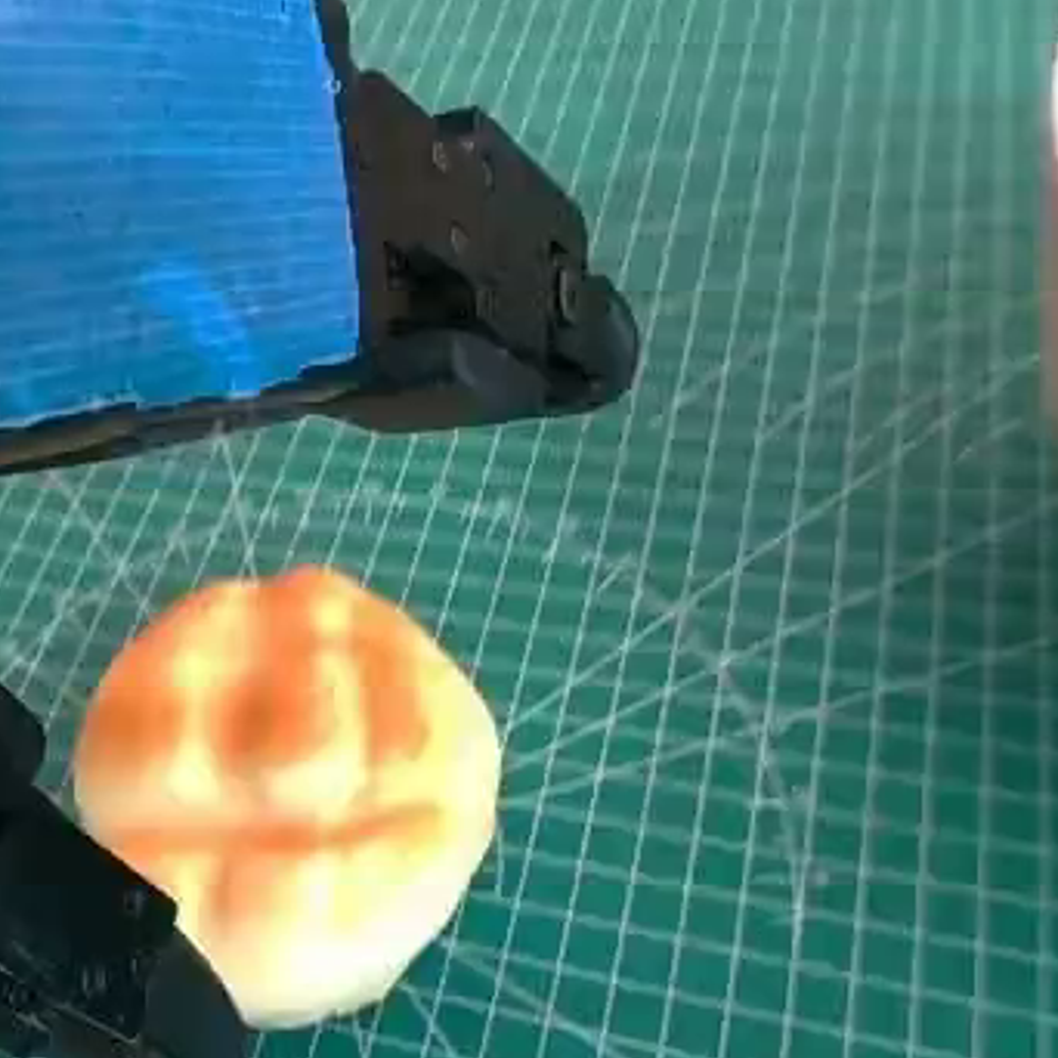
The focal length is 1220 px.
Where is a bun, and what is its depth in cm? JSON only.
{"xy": [286, 787], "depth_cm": 19.4}
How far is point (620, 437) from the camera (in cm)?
27.7
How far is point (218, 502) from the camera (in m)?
0.289
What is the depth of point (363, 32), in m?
0.389
